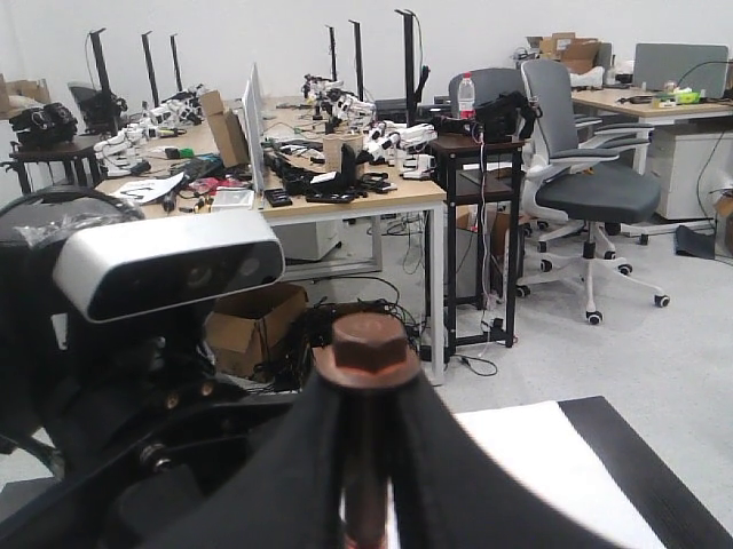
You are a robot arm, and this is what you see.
how much further is pixel <543, 302> than pixel <188, 383> from the cam
[cm] Answer in a sentence. Answer: Depth-wise, pixel <543, 302> exceeds pixel <188, 383> by 249 cm.
Tell me how far into the scene pixel <660, 400> sits, measured from the camera. [cm] Answer in a sentence. Answer: The depth of pixel <660, 400> is 194 cm.
Where along the depth axis is pixel <360, 337>, counting from the camera (cm)? Answer in a sentence. Answer: From the look of it, pixel <360, 337> is 10 cm from the camera.
Is pixel <609, 158> or is pixel <447, 469> the farther one from the camera? Answer in a sentence. Answer: Of pixel <609, 158> and pixel <447, 469>, the one with the larger depth is pixel <609, 158>.
Checking: how far is pixel <561, 378> from my camera right now (cm)? Answer in a sentence. Answer: From the lens, pixel <561, 378> is about 209 cm away.
If you stretched a string from pixel <360, 337> straight to pixel <561, 378>, how long would it be (cm)? Answer in a sentence. Answer: The direct distance between pixel <360, 337> and pixel <561, 378> works out to 217 cm.
